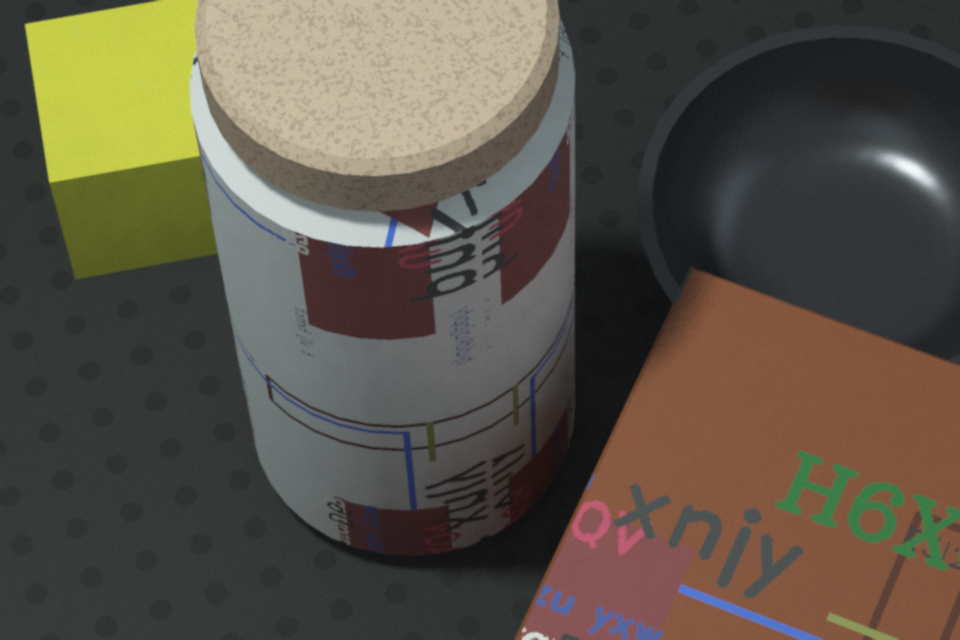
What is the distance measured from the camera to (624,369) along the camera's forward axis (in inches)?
25.99

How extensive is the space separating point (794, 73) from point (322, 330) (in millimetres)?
156

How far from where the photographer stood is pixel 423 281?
0.541 meters

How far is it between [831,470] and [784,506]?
1.1cm

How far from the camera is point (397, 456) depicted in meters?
0.597

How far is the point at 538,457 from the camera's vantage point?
624mm

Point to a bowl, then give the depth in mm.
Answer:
(818, 180), 676 mm

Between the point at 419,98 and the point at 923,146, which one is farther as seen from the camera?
the point at 923,146

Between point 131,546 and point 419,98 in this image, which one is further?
point 131,546

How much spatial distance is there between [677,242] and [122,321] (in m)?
0.115

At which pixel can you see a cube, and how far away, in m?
(122,135), 0.645 m

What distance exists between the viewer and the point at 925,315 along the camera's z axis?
66.0 cm

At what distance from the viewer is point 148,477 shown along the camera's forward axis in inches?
25.62

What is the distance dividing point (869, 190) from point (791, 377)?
4.00 inches

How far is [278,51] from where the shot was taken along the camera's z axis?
1.722 ft

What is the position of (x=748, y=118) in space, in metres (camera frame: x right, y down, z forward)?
(0.056, -0.042, 0.673)

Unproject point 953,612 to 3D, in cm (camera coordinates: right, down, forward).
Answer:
(8.2, 5.1, 56.0)

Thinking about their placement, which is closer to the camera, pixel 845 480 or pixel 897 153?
pixel 845 480

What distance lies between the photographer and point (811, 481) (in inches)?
22.57
